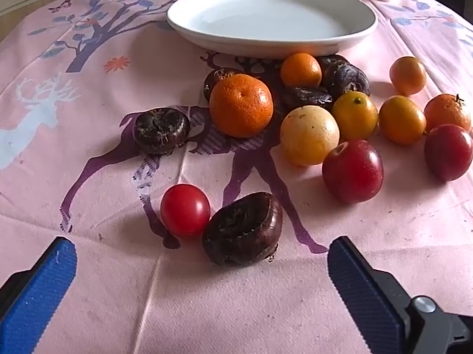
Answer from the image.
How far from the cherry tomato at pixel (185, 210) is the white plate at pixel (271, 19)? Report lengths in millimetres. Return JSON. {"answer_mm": 310}
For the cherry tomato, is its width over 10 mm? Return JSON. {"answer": true}
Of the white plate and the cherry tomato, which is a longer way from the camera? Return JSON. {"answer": "white plate"}
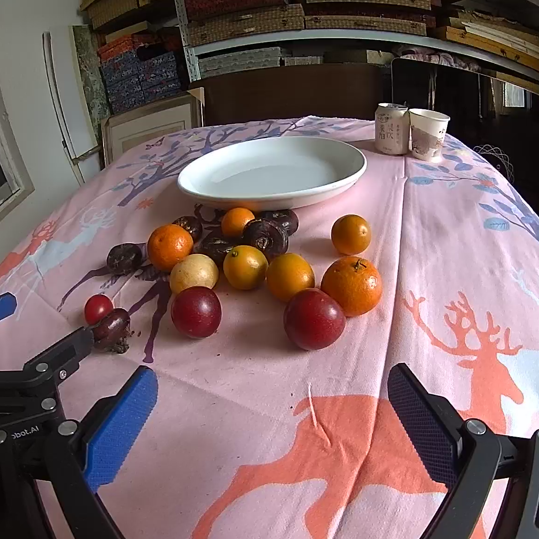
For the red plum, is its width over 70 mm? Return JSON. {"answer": false}
